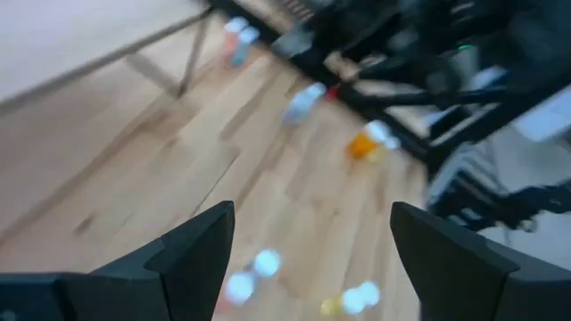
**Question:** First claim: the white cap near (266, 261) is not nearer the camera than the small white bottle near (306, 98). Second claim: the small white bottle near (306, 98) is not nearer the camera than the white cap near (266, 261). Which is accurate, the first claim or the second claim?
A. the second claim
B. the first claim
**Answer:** A. the second claim

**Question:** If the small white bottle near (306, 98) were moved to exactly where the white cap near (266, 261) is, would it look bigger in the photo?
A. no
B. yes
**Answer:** B. yes

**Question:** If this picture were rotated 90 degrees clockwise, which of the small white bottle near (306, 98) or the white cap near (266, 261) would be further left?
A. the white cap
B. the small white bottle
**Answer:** A. the white cap

